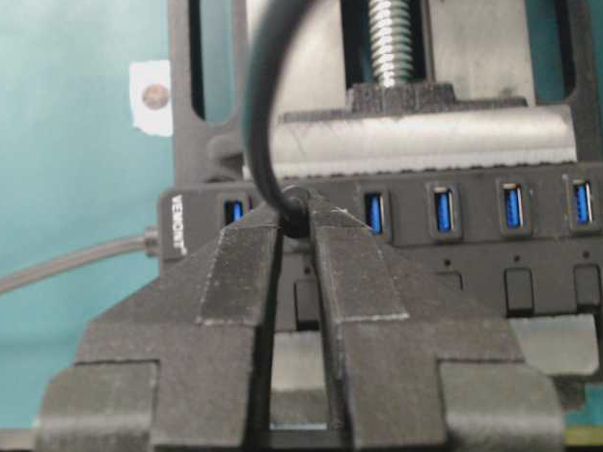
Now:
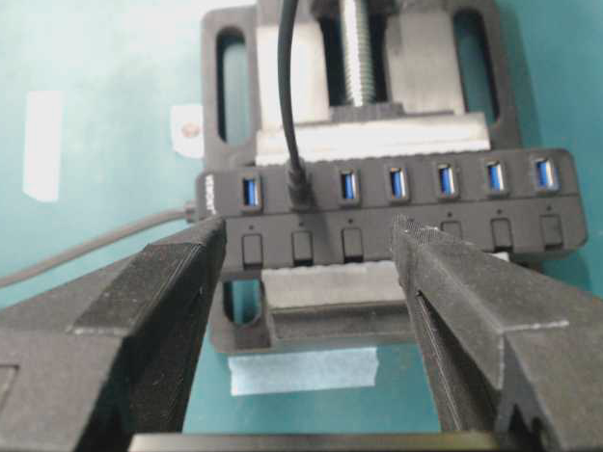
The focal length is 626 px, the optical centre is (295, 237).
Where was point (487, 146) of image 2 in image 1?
[573, 157]
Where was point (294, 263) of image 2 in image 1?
[297, 326]
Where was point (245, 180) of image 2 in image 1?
[228, 203]
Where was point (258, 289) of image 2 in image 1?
hidden
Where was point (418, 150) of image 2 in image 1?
[475, 161]
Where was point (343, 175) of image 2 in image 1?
[368, 197]
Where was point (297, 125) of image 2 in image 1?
[301, 119]
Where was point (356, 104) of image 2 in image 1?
[386, 84]
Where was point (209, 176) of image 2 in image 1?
[177, 198]
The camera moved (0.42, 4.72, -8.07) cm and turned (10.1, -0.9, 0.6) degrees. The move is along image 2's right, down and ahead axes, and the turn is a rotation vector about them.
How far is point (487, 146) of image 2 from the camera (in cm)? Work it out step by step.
Match in image 1: (573, 157)
Lens distortion: small
Without the rotation = (573, 157) rotated by (-10.1, 0.9, -0.6) degrees = (583, 265)
Parallax in y = 265 - 146 = 119 px
Pixels from centre = 265 - 237 = 28 px
Depth = (focal length * move down - pixels from centre * move ahead) / parallax = (626 * 4.72 - 28 * (-8.07)) / 119 = (2954.72 - (-225.96)) / 119 = 3180.68 / 119 = 26.7 cm
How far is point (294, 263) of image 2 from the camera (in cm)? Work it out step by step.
Match in image 1: (297, 326)
Lens distortion: small
Without the rotation = (297, 326) rotated by (-10.1, 0.9, -0.6) degrees = (309, 443)
Parallax in y = 443 - 263 = 180 px
Pixels from centre = 443 - 237 = 206 px
Depth = (focal length * move down - pixels from centre * move ahead) / parallax = (626 * 4.72 - 206 * (-8.07)) / 180 = (2954.72 - (-1662.42)) / 180 = 4617.14 / 180 = 25.7 cm
